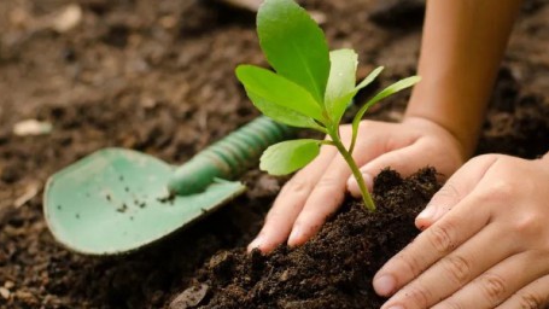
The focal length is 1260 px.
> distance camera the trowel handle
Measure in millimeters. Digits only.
862
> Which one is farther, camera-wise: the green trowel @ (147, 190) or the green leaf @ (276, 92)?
green trowel
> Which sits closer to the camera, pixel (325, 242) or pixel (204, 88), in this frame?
pixel (325, 242)
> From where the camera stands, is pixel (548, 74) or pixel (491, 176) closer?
pixel (491, 176)
